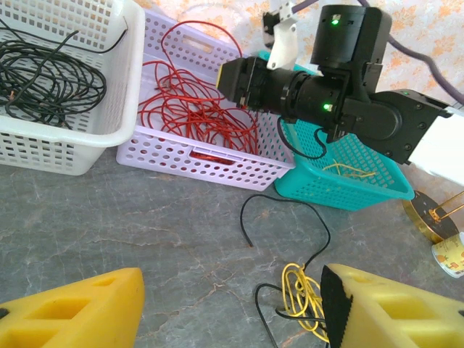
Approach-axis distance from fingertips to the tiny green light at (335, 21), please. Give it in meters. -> 0.252 meters
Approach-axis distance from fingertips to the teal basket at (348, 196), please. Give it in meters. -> 0.357 meters
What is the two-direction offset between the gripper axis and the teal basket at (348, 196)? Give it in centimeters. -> 19.9 centimeters right and 17.3 centimeters down
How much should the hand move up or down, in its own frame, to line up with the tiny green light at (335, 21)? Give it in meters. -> 0.087 meters up
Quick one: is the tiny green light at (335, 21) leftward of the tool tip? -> nope
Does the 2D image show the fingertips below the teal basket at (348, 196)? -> yep
